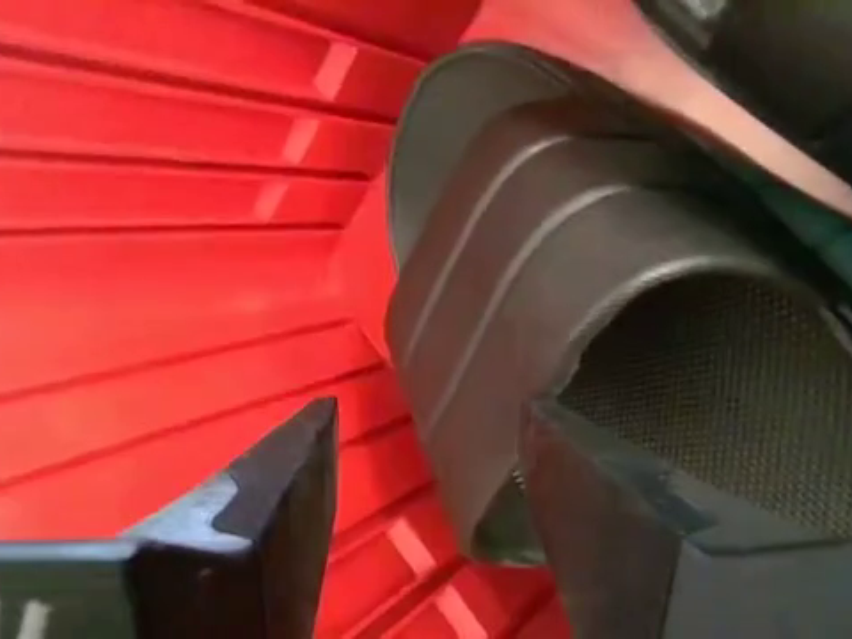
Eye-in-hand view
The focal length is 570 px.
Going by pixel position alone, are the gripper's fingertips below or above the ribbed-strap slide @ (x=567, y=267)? Below.
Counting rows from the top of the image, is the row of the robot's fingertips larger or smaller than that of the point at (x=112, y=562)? Smaller.
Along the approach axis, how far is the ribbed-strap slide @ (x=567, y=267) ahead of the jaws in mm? 13 mm.
